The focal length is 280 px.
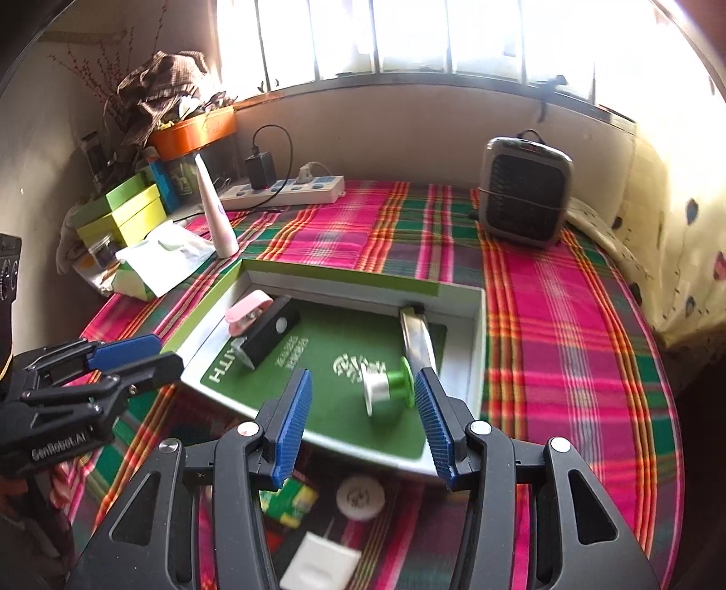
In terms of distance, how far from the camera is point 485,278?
27.7 cm

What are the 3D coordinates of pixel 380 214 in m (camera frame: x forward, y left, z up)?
(0.398, -0.028, 0.133)

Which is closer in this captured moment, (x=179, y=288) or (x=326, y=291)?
(x=326, y=291)

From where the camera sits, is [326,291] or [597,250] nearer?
[326,291]

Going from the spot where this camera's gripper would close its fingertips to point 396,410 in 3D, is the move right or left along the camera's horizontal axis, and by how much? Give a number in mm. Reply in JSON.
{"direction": "right", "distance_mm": 23}

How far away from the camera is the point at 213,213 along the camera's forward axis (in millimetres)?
305

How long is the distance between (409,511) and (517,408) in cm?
10.5

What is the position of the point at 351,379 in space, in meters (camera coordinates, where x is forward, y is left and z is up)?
(0.205, 0.007, -0.056)

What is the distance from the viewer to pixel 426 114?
426 millimetres

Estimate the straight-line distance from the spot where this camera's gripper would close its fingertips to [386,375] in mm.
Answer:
52

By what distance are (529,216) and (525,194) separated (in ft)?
0.093

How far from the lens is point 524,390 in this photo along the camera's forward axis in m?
0.180

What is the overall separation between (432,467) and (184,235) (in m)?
0.431

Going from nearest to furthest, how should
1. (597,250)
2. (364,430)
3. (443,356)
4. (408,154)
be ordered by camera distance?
(364,430)
(443,356)
(597,250)
(408,154)

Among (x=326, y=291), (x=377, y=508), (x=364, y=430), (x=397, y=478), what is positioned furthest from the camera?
(x=326, y=291)

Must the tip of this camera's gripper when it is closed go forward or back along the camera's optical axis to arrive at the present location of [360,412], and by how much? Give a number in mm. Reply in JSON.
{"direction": "forward", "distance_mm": 55}

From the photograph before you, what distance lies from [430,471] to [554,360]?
15.3cm

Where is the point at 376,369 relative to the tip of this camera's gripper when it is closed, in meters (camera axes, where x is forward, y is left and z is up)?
(0.079, -0.010, -0.012)

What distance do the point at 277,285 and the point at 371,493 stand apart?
0.726 feet

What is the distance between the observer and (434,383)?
0.105m

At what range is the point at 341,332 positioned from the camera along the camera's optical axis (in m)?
0.238

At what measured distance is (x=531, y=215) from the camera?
284 mm

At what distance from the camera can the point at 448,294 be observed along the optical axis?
8.83 inches

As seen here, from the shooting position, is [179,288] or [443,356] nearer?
[443,356]

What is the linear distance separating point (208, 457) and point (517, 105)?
1.908 feet

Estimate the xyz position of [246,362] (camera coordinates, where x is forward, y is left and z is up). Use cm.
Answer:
(21.5, 9.5, -4.8)

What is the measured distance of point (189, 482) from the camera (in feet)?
0.198
